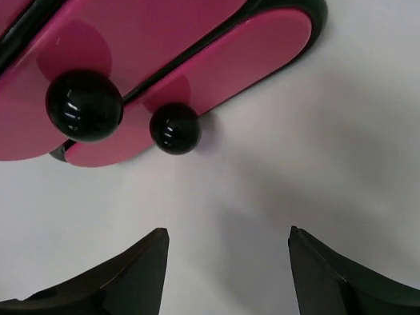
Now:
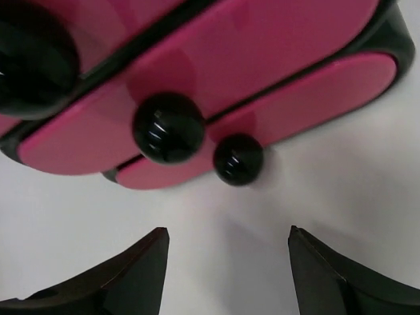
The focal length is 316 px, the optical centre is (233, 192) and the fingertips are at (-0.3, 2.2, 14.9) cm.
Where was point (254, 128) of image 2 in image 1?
[189, 95]
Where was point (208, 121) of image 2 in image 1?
[134, 93]
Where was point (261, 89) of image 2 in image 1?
[178, 56]
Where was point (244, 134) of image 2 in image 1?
[178, 103]
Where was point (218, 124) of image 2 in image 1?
[147, 95]
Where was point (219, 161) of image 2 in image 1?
[155, 132]
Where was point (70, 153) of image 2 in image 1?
[4, 140]
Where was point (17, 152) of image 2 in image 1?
out of view
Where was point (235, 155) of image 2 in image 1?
[170, 125]
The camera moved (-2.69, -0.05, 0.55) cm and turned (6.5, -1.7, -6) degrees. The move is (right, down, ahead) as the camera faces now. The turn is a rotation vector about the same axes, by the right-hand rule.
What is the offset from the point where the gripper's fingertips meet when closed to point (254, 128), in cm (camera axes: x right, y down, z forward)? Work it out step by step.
Match in image 1: (189, 95)
Lens distortion: small
Corrected for the turn = (189, 95) rotated by (-6.5, 1.7, 6) degrees = (208, 130)
Parallax in x = 208 − 254 = -46 px
Pixels from centre = 208 − 233 = -25 px
Depth = (focal length × move right − pixels from centre × move ahead) / parallax = (316 × (-2.69) − (-25) × 0.55) / (-46) = (-850.04 − (-13.75)) / (-46) = -836.29 / (-46) = 18.2 cm
Right of the camera = (x − centre x) × depth / focal length = (254 − 233) × 18.2 / 316 = 1.2 cm
Down from the camera = (y − centre y) × depth / focal length = (128 − 192) × 18.2 / 316 = -3.7 cm
From the fingertips = (right, down, depth) − fingertips = (1.2, -3.7, 18.2) − (-0.3, 2.2, 14.9) = (1.5, -5.9, 3.3) cm
Between the fingers? no
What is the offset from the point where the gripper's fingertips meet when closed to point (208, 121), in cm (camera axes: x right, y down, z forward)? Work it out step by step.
Match in image 1: (134, 93)
Lens distortion: small
Corrected for the turn = (134, 93) rotated by (-6.5, 1.7, 6) degrees = (156, 123)
Parallax in x = 156 − 208 = -52 px
Pixels from centre = 156 − 233 = -77 px
Depth = (focal length × move right − pixels from centre × move ahead) / parallax = (316 × (-2.69) − (-77) × 0.55) / (-52) = (-850.04 − (-42.35)) / (-52) = -807.69 / (-52) = 15.5 cm
Right of the camera = (x − centre x) × depth / focal length = (208 − 233) × 15.5 / 316 = -1.2 cm
Down from the camera = (y − centre y) × depth / focal length = (121 − 192) × 15.5 / 316 = -3.5 cm
From the fingertips = (right, down, depth) − fingertips = (-1.2, -3.5, 15.5) − (-0.3, 2.2, 14.9) = (-0.9, -5.7, 0.6) cm
Between the fingers? no
